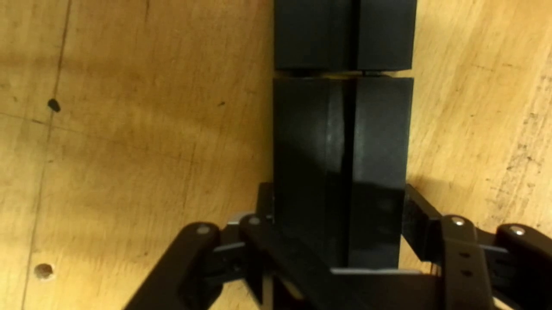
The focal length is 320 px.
- how far between pixel [265, 29] and pixel [260, 99]
Report lengths in cm.
- 3.4 cm
- Tell me how far into the scene pixel [265, 29] sits, measured from the camera. Report lengths in cm.
- 15.4 cm
- What's the camera's distance to pixel [388, 72]? Report lengths in cm.
- 15.7 cm
- How far would I have to move to get from pixel [329, 246] to pixel [111, 46] in a straight line? Report lengths in cm.
- 14.5 cm
- What's the camera's distance to pixel [260, 99]? Report lengths in cm.
- 16.0 cm
